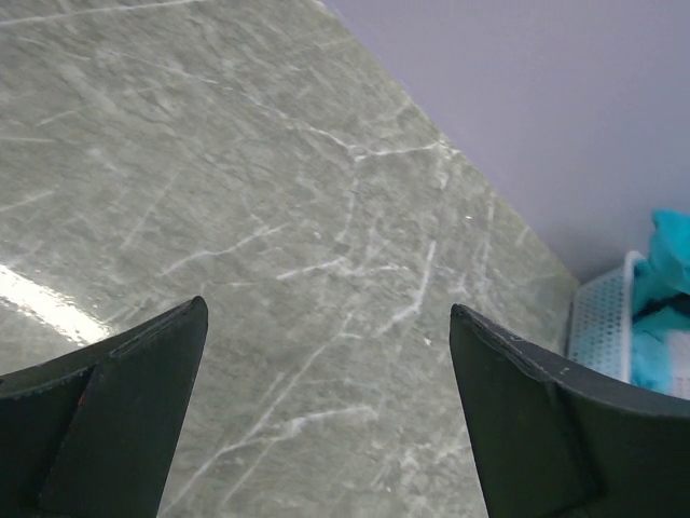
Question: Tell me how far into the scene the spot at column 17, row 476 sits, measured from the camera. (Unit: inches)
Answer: 2.6 inches

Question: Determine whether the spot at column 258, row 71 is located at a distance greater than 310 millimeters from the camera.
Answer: Yes

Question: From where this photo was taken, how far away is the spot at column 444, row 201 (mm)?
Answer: 560 millimeters

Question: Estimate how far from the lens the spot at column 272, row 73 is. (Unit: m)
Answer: 0.443 meters

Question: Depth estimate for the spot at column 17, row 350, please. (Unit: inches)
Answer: 10.5 inches

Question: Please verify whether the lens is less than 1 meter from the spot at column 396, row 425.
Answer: Yes

